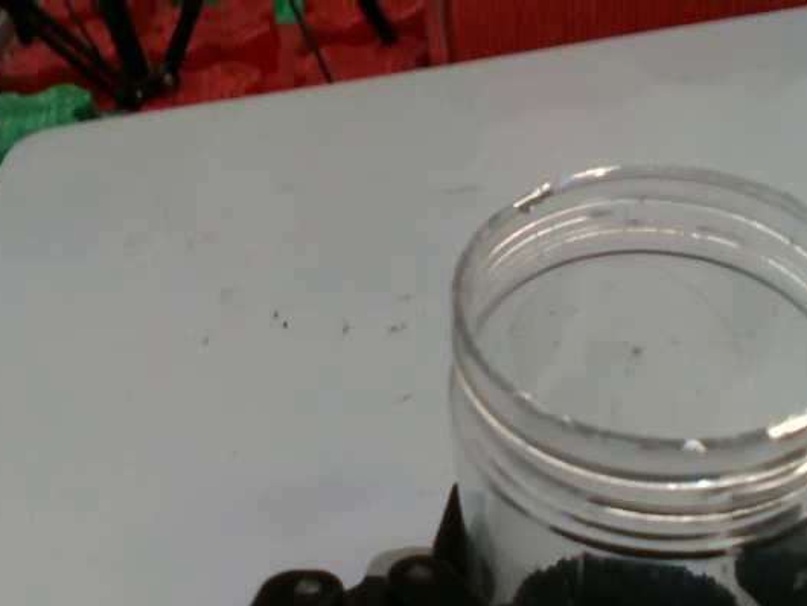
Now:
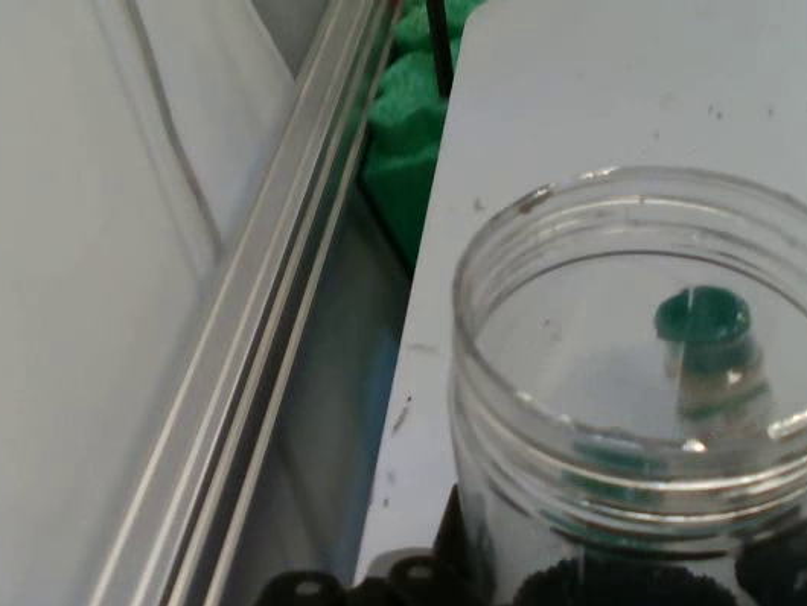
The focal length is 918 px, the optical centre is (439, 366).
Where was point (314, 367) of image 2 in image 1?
out of view
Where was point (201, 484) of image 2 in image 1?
out of view
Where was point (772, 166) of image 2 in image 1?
[337, 407]
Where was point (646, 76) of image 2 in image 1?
[209, 261]
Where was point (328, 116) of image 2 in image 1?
out of view
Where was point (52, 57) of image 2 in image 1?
out of view
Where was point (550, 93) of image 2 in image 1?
[87, 266]
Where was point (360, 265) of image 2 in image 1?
out of view
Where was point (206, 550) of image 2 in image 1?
out of view
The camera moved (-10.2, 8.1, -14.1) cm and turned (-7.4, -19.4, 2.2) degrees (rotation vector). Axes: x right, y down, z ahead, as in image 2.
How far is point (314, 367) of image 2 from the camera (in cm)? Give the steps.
Same point in image 1: out of view, so can't triangulate
Depth ~ 90.2 cm
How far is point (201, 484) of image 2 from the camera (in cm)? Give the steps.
Same point in image 1: out of view, so can't triangulate
Depth ~ 56.1 cm
